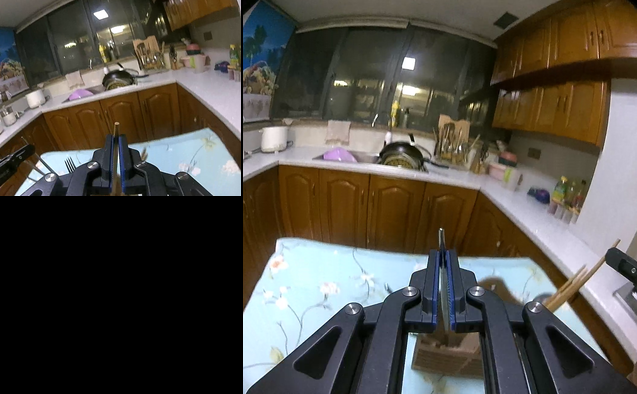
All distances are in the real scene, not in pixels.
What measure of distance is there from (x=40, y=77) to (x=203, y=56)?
2.175m

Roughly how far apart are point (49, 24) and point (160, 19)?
5.124ft

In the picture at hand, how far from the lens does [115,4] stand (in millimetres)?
1511

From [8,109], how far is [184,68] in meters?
1.929

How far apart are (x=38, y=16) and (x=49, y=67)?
0.879m

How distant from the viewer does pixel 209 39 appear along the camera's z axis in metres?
1.079

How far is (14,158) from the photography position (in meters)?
0.134

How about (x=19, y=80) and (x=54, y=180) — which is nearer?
(x=54, y=180)

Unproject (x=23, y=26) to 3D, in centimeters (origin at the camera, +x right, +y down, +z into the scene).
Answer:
(-156.8, -118.9, 159.2)

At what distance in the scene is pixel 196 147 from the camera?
37.4 centimetres

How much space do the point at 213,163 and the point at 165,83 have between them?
32.71 inches

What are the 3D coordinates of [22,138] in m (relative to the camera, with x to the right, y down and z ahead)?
(-0.882, 0.359, 0.963)

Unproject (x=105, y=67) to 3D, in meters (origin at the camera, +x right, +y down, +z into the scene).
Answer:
(-0.164, -0.337, 1.486)

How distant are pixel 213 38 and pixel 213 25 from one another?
0.129 m

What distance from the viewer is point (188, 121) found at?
91.6 cm

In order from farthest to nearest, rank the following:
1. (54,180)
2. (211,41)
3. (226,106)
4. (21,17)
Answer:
(21,17)
(211,41)
(226,106)
(54,180)

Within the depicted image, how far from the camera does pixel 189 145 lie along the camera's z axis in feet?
1.287

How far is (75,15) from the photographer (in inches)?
61.94

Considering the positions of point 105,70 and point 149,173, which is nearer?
point 149,173

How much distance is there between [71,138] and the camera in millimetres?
1337

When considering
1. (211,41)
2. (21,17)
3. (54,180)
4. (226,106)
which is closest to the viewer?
(54,180)

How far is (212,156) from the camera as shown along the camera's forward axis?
31.2 cm

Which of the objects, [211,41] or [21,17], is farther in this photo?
[21,17]
